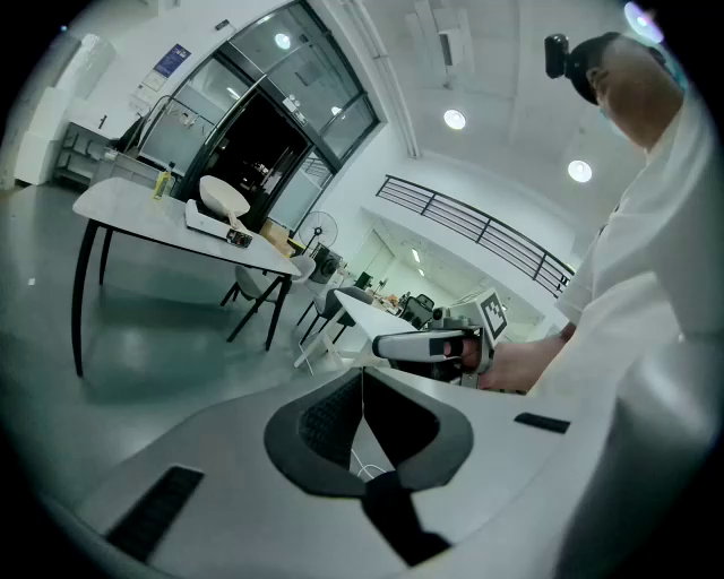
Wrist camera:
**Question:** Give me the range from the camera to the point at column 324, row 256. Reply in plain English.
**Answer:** Seen from the camera, the point at column 324, row 256 lies at a depth of 377 cm.

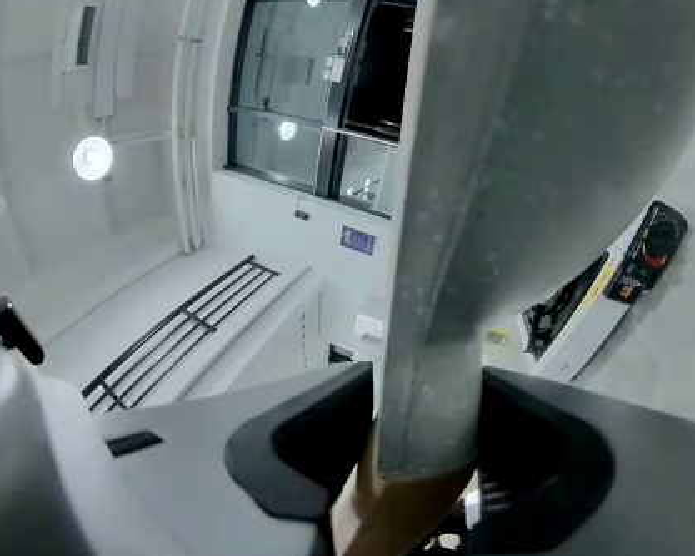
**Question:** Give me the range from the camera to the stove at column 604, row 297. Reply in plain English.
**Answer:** Seen from the camera, the stove at column 604, row 297 lies at a depth of 22 cm.

